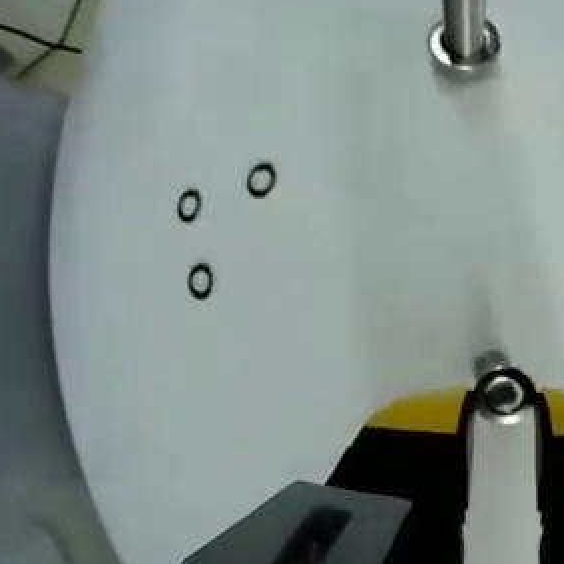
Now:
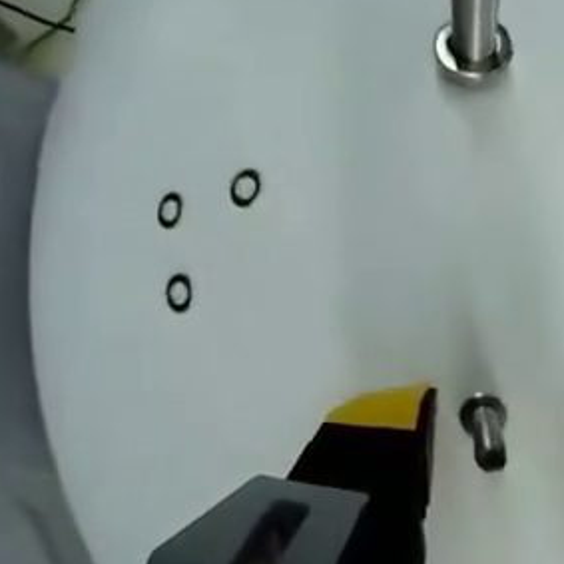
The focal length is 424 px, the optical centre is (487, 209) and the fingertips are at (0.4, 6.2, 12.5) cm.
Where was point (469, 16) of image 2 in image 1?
[459, 16]
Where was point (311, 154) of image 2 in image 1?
[320, 147]
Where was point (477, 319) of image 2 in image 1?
[485, 301]
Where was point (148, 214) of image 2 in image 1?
[168, 210]
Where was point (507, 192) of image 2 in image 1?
[501, 175]
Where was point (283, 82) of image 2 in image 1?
[291, 82]
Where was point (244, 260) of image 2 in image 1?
[262, 249]
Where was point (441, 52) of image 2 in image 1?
[436, 48]
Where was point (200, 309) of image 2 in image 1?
[221, 296]
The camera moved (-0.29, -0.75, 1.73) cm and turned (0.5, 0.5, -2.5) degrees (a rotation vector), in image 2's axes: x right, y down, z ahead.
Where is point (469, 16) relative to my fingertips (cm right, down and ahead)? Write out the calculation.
Same point in image 1: (459, 16)
Lens distortion: too large to triangulate
Depth by eye ≈ 15.3 cm
Right of the camera ≈ -0.7 cm
Down from the camera ≈ -7.5 cm
Offset = (right, down, depth) - fingertips = (-0.7, -7.5, 15.3) - (0.4, 6.2, 12.5) = (-1.1, -13.7, 2.8) cm
Is that point where the fingertips would close? no
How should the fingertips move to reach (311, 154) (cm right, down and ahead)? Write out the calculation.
Same point in image 1: (320, 147)
Lens distortion: large, but it has little effect on this depth
Corrected for the turn = (320, 147) rotated by (-0.5, -0.5, 2.5) degrees = (319, 143)
Shift in y = 143 - 154 = -11 px
Pixels from centre = 143 - 209 = -66 px
Depth = (focal length * move down - pixels from centre * move ahead) / shift = (424 * (-0.75) - (-66) * 1.73) / (-11) = (-318 - (-114.18)) / (-11) = -203.82 / (-11) = 18.5 cm
Right of the camera ≈ -8.2 cm
Down from the camera ≈ -2.6 cm
Offset = (right, down, depth) - fingertips = (-8.2, -2.6, 18.5) - (0.4, 6.2, 12.5) = (-8.6, -8.8, 6.0) cm
Is that point where the fingertips would close? no
